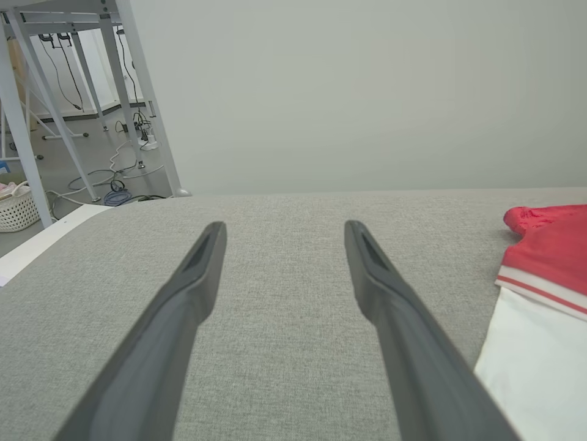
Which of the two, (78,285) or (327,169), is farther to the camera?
(327,169)

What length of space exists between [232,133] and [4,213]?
39.53 inches

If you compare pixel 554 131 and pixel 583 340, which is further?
pixel 554 131

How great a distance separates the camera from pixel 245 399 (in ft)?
0.613

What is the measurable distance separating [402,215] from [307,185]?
0.347m

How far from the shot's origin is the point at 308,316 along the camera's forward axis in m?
0.234

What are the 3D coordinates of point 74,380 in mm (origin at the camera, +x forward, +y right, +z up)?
(201, -157, -115)

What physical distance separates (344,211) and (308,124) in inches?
11.66

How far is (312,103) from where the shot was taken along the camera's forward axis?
571 mm

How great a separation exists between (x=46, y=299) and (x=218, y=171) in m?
0.452

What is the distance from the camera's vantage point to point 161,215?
392 millimetres

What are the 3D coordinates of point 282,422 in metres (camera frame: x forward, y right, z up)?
(0.177, -0.006, -0.119)

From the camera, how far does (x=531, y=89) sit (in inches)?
20.66

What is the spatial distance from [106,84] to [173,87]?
8.178 ft

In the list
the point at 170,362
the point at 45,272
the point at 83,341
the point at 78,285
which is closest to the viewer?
the point at 170,362

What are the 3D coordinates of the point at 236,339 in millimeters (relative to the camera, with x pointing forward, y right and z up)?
(222, -42, -88)

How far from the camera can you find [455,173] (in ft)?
2.060

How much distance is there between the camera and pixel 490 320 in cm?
22.4

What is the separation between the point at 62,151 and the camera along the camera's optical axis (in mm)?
1859

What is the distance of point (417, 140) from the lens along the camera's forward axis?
59.4cm

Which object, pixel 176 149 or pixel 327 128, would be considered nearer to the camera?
pixel 327 128

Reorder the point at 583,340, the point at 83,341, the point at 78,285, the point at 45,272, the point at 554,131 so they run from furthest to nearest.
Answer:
the point at 554,131 > the point at 45,272 > the point at 78,285 > the point at 83,341 > the point at 583,340

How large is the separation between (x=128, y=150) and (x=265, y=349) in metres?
1.933
